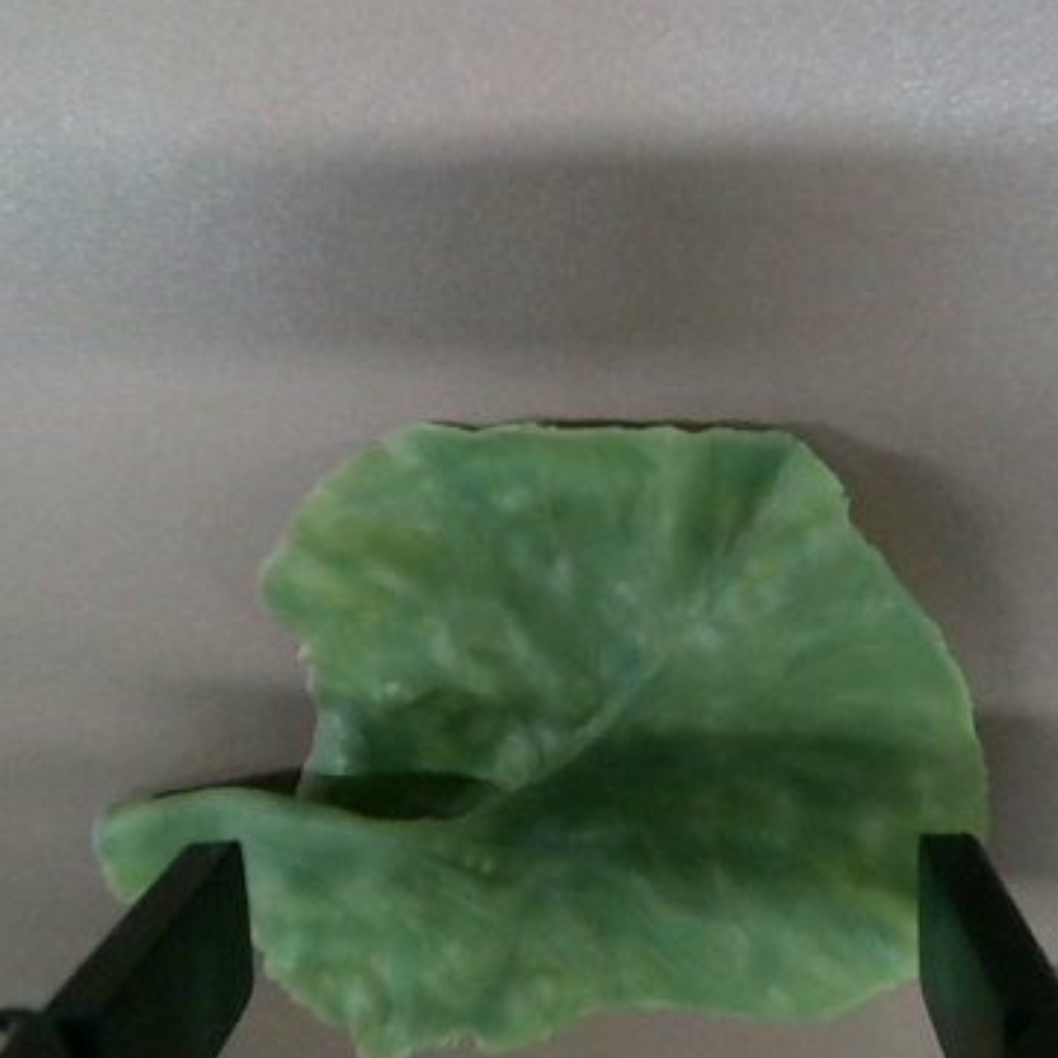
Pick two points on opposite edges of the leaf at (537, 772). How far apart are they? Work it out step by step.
Real span ≈ 10.0 cm
Edge pixels: (508, 430), (559, 1026)
Span in pixels = sqrt((559 - 508)^2 + (1026 - 430)^2) = 598 px
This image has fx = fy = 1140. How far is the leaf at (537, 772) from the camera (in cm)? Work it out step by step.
Depth = focal length * real span / span in pixels = 1140 * 10.0 / 598 = 19.1 cm
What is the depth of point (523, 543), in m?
0.18
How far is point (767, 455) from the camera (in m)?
0.17
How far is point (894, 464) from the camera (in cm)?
16.9
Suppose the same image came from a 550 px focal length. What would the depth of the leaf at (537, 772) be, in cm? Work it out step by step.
Depth = focal length * real span / span in pixels = 550 * 10.0 / 598 = 9.2 cm
